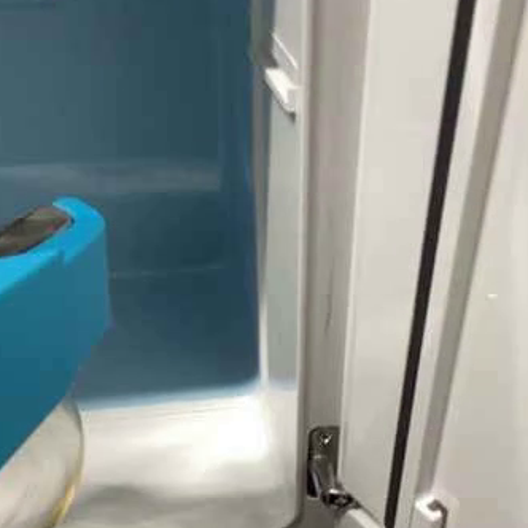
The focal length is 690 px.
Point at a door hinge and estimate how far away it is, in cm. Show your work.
Position in the image: (323, 439)
Opposite edges: (315, 427), (335, 511)
Apparent size = sqrt((335 - 315)**2 + (511 - 427)**2) = 86 px
Actual size ~ 3.0 cm
Distance = focal length * actual size / apparent size = 690 * 3.0 / 86 = 24.1 cm
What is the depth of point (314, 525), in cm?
27.5
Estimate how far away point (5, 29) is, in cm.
32.5
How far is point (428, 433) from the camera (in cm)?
19.4
